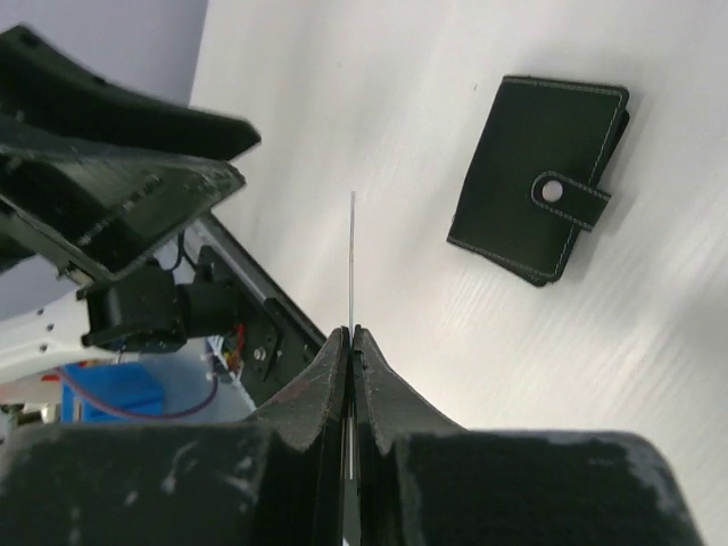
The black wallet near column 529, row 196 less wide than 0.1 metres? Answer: yes
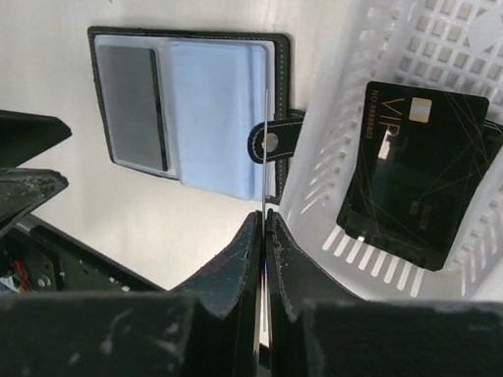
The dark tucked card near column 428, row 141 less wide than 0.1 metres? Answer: yes
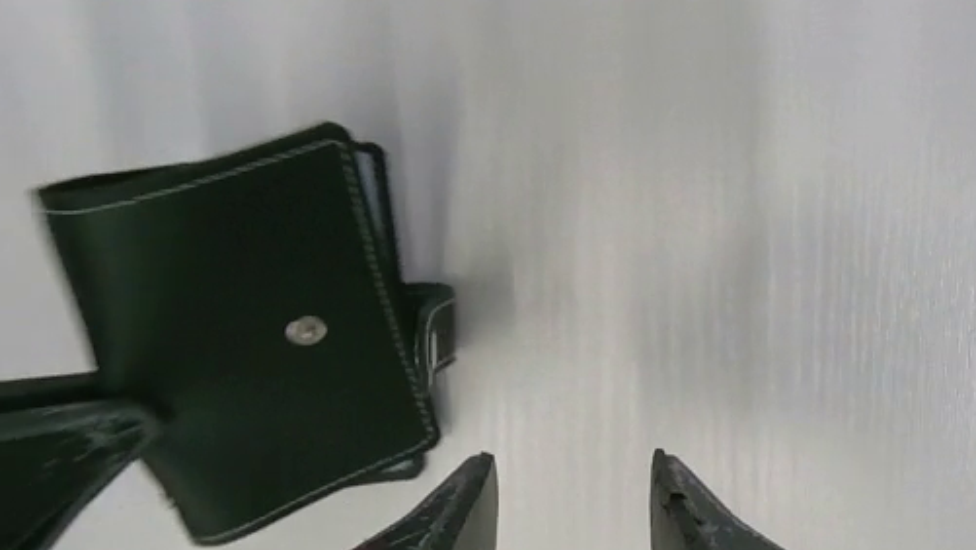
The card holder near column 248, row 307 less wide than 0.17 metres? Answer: yes
